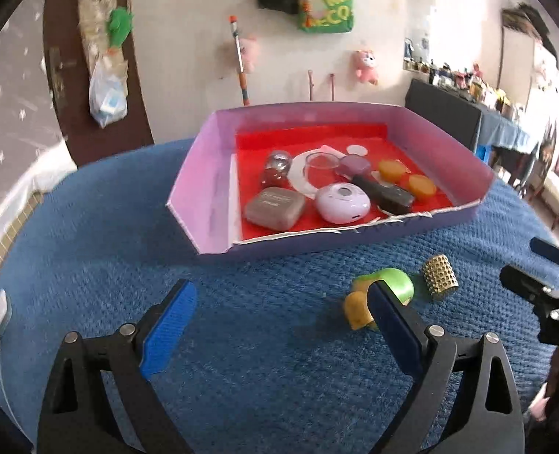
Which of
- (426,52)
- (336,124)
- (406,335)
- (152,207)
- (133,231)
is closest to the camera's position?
(406,335)

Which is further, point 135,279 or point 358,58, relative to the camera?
point 358,58

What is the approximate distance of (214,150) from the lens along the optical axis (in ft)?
0.92

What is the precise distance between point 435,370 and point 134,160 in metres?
0.47

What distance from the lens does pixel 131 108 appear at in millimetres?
951

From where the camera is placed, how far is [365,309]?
124mm

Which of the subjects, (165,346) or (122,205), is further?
(122,205)

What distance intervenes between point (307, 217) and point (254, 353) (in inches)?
5.19

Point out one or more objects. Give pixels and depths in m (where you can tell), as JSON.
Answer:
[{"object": "purple box", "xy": [205, 191], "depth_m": 0.216}, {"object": "green turtle toy", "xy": [390, 284]}, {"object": "blue cloth", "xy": [99, 242], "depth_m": 0.203}, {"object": "gold studded cylinder", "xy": [440, 281], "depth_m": 0.138}]

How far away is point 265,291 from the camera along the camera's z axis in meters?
0.17

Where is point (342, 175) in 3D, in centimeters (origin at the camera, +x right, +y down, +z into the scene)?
(7.7, -6.4, 26.8)

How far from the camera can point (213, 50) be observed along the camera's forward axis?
0.96 metres

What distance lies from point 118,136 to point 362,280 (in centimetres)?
123.1

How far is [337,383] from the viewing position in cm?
11.4

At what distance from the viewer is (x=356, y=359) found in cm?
12.4

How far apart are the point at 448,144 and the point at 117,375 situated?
1.204 feet

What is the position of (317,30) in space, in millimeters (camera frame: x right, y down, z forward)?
(210, -1062, 869)

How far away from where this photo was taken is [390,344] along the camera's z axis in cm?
7.9
